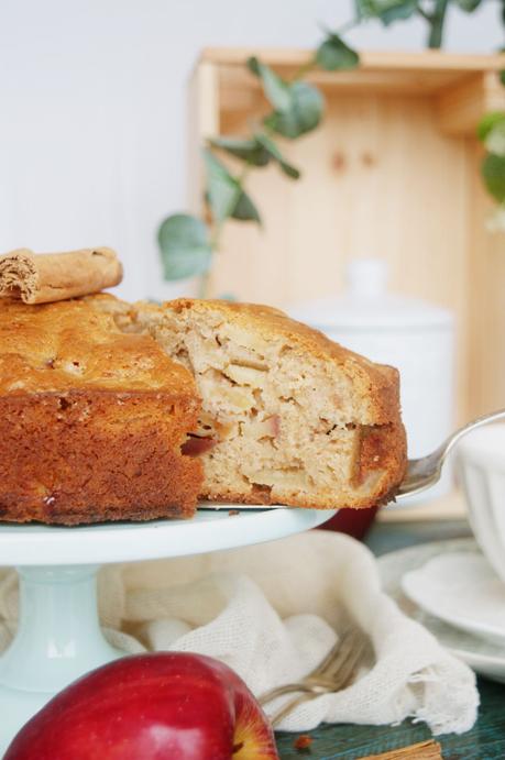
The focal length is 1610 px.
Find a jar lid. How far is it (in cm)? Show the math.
Pixel: (370, 305)
Edges: (289, 309), (450, 311)
Span in the image = sqrt((450 - 289)^2 + (311 - 309)^2) = 161 px
Physical span: about 11.1 cm
Depth = focal length * physical span / span in the image = 1610 * 11.1 / 161 = 111.0 cm
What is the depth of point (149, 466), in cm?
76.3
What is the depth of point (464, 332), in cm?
128.7
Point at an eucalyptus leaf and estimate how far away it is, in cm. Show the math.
Pixel: (220, 188)
Edges: (210, 151), (227, 218)
Span in the image = sqrt((227 - 210)^2 + (218 - 151)^2) = 69 px
Physical span: about 4.7 cm
Depth = focal length * physical span / span in the image = 1610 * 4.7 / 69 = 109.7 cm
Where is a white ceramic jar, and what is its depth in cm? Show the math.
Pixel: (399, 349)
Edges: (349, 263), (450, 481)
Span in the image = sqrt((450 - 349)^2 + (481 - 263)^2) = 240 px
Physical span: about 16.7 cm
Depth = focal length * physical span / span in the image = 1610 * 16.7 / 240 = 112.0 cm
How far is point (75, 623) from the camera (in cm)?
79.9
